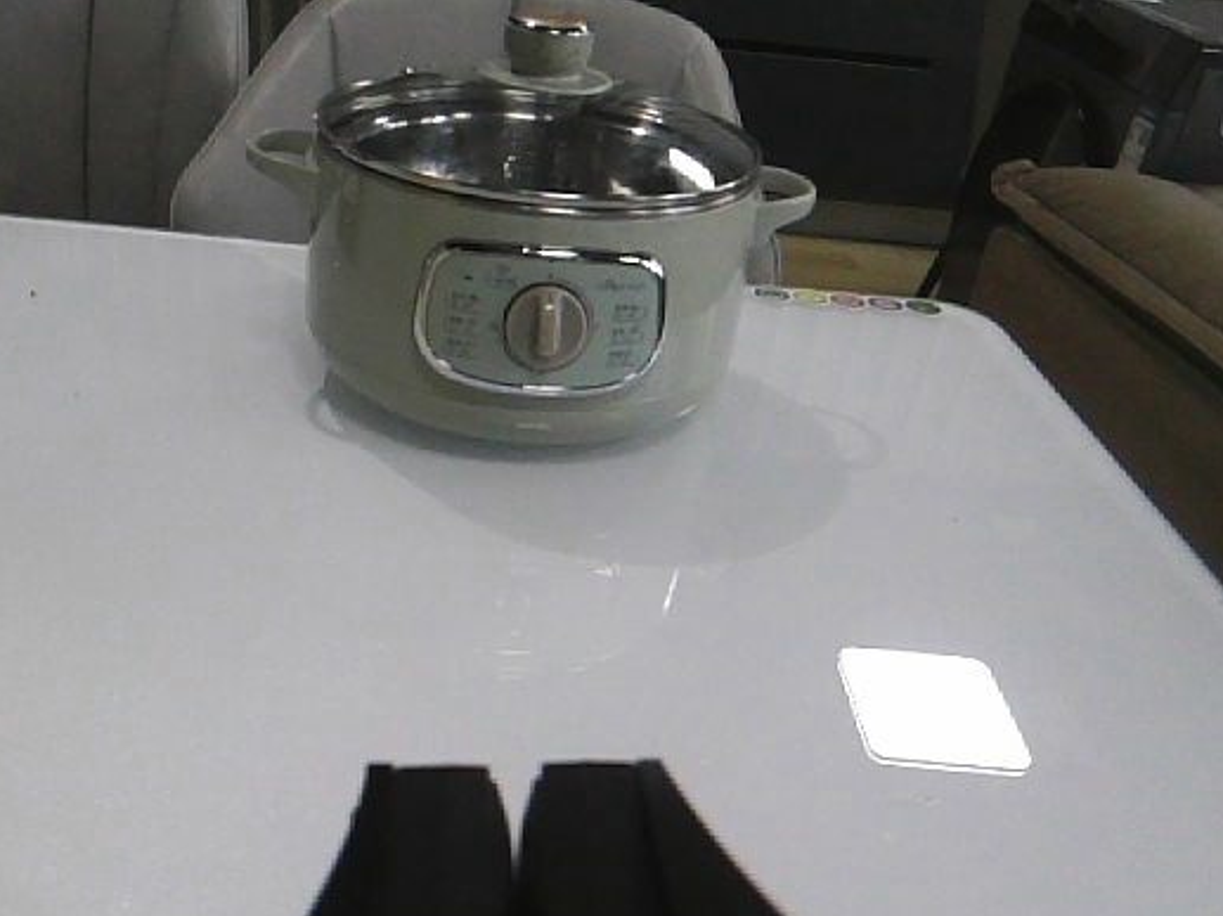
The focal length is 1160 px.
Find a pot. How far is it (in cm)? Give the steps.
Pixel: (535, 244)
Opposite edges: (531, 79), (531, 443)
Size in pixels = 443 - 79 = 364 px
True size ≈ 18.4 cm
Depth = focal length × true size / size in pixels = 1160 × 18.4 / 364 = 58.6 cm
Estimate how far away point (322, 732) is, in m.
0.43
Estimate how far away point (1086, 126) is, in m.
1.82
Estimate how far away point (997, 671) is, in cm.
50.0
